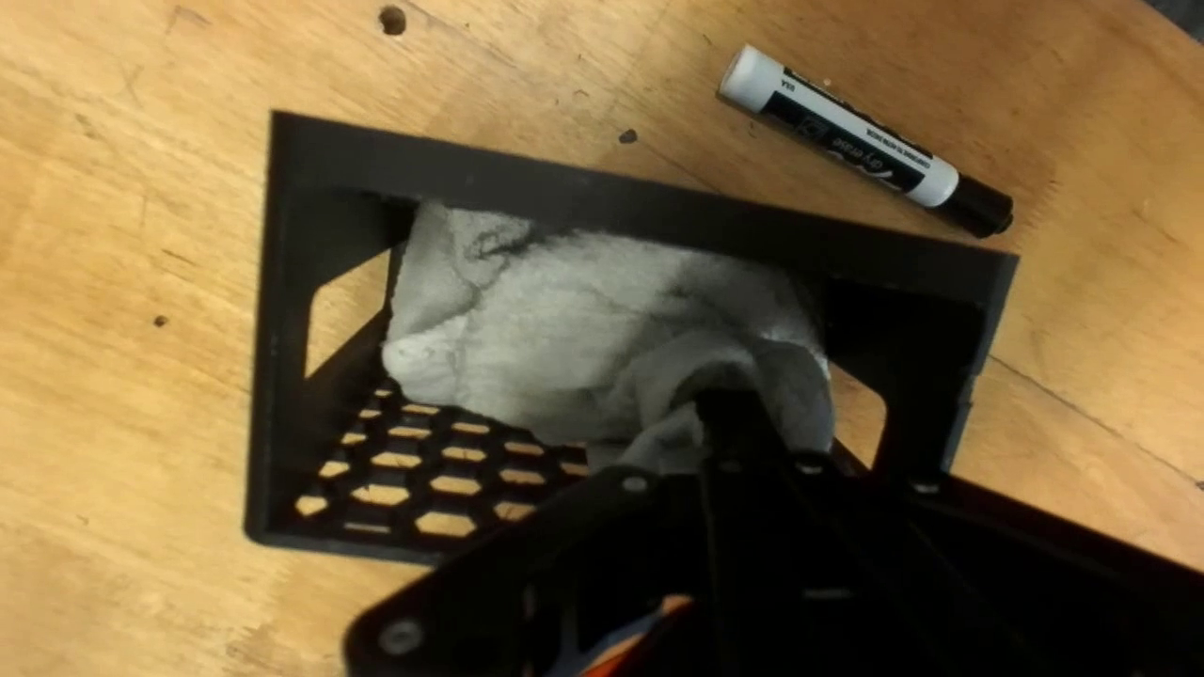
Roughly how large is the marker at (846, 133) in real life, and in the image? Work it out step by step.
Actual size: about 12.0 cm
Edge pixels: (729, 66), (1008, 226)
Apparent size = sqrt((1008 - 729)^2 + (226 - 66)^2) = 322 px
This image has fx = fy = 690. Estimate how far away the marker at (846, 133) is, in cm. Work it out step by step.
Distance = focal length * actual size / apparent size = 690 * 12.0 / 322 = 25.7 cm
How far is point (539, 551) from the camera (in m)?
0.101
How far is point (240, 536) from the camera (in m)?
0.261
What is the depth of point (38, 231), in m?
0.237
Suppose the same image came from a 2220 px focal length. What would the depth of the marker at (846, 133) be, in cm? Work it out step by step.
Distance = focal length * actual size / apparent size = 2220 * 12.0 / 322 = 82.7 cm
